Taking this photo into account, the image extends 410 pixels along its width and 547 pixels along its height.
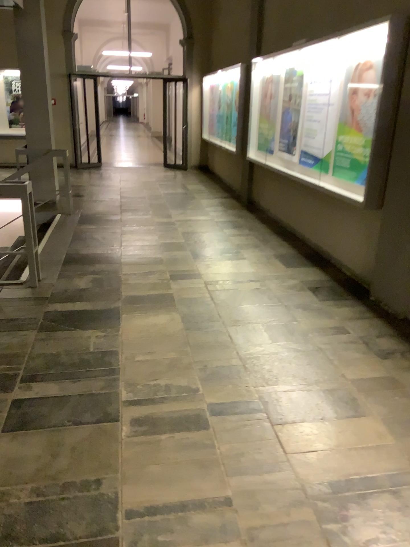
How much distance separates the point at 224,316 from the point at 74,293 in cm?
131

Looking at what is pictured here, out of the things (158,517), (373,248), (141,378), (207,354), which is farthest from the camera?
(373,248)

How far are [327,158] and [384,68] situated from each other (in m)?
1.16

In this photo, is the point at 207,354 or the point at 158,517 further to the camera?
the point at 207,354

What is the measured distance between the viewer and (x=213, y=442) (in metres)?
2.18

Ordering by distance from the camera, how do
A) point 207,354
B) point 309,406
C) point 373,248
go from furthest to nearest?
point 373,248, point 207,354, point 309,406

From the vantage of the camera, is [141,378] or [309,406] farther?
[141,378]

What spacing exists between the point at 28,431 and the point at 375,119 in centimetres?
338

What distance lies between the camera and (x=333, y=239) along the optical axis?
471cm

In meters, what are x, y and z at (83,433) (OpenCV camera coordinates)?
(-0.59, 0.81, 2.21)

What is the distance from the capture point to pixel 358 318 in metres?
3.55

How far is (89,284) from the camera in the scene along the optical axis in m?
4.01

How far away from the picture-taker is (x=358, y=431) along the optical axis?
2.29 m

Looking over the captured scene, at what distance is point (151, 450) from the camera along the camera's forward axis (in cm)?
212

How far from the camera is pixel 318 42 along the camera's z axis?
4652 mm

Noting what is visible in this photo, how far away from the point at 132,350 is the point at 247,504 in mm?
1383

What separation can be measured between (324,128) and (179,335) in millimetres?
2849

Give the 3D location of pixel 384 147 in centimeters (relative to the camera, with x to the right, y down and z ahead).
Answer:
(147, -98, 369)

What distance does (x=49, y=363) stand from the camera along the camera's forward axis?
2789 mm

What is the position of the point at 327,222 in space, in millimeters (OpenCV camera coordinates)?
(1293, -477, 4766)

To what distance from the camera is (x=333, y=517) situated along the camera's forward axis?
70.0 inches

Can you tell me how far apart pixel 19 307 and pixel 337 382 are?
240 centimetres

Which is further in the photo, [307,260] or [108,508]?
[307,260]
